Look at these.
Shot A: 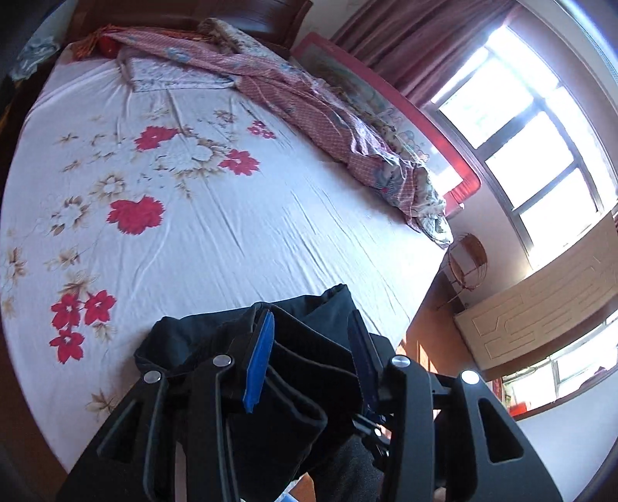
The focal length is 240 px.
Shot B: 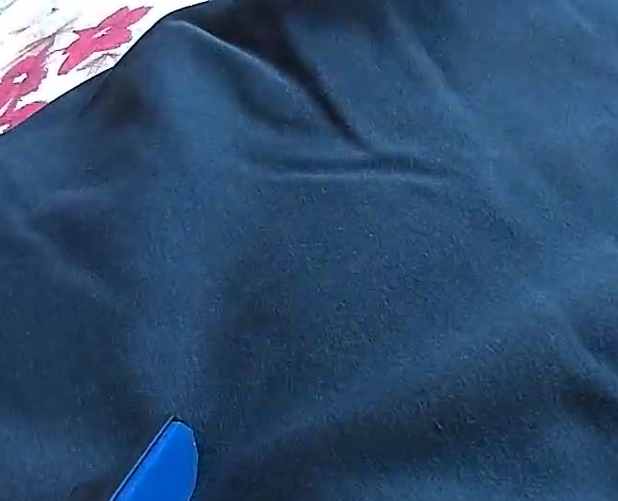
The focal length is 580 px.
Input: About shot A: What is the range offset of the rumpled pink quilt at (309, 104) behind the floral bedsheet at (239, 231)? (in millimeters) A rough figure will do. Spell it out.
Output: Three hundred eighty-one millimetres
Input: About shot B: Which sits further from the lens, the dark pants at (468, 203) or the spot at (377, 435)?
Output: The dark pants at (468, 203)
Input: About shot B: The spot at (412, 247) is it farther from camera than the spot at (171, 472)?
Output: Yes
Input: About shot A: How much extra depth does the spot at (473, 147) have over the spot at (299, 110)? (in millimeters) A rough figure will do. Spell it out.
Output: Six hundred seventy-nine millimetres
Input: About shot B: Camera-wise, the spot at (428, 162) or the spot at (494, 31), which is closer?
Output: The spot at (428, 162)
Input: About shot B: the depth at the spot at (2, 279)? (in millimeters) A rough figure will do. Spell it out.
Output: One hundred forty-six millimetres
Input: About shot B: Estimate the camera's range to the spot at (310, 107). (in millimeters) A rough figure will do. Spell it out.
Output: One hundred sixty-two millimetres
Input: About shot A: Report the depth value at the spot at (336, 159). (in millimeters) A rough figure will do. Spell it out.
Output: Eight hundred thirty-three millimetres
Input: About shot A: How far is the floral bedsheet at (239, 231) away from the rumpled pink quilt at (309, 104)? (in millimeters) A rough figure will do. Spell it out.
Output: Seven hundred millimetres
